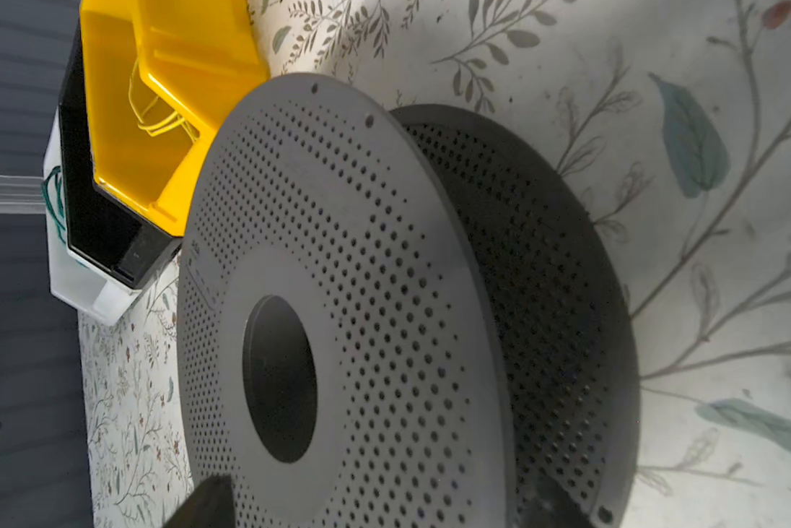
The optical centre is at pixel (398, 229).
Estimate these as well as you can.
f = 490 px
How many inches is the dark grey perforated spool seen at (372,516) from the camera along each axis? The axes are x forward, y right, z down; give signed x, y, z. [5.2, -0.1, 2.9]
